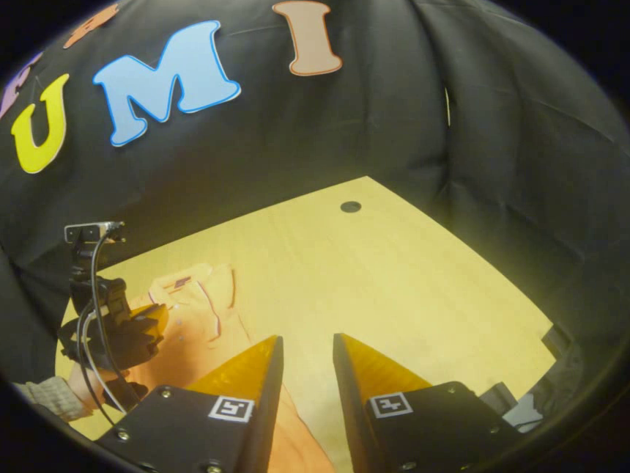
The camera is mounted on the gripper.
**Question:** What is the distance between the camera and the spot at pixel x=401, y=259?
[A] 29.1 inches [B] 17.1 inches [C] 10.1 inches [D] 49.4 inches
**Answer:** [B] 17.1 inches

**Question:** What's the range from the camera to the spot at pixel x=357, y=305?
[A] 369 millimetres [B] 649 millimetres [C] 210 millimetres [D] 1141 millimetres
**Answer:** [A] 369 millimetres

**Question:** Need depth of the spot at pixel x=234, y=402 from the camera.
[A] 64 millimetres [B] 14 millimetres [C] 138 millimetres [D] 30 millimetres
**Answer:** [A] 64 millimetres

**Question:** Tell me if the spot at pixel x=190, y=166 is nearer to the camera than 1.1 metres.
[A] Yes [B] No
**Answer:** [A] Yes

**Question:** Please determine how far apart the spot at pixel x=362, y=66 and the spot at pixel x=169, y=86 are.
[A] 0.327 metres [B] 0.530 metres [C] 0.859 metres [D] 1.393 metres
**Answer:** [B] 0.530 metres

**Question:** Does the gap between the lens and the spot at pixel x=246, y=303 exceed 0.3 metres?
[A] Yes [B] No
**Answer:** [A] Yes

